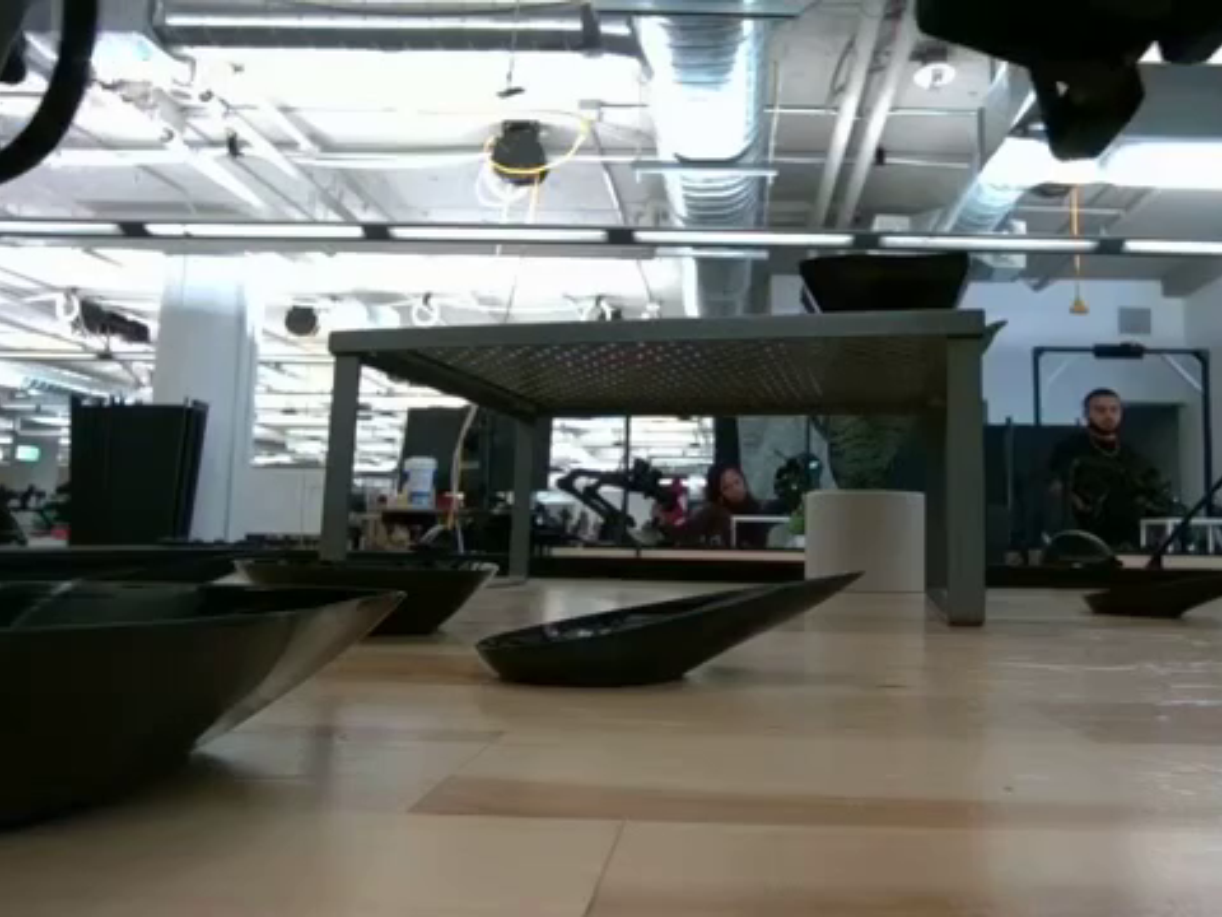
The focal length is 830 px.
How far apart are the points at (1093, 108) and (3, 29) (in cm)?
36.6
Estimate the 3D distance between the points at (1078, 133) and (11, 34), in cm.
34.5
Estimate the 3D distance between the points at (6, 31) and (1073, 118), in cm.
36.7
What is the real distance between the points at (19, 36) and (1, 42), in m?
0.011
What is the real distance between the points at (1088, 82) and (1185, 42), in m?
0.034
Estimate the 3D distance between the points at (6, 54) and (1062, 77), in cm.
31.6
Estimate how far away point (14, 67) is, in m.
0.205
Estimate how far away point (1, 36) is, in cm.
19.2
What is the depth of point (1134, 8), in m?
0.261
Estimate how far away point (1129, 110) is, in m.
0.330
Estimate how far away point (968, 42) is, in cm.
28.9
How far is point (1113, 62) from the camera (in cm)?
28.9
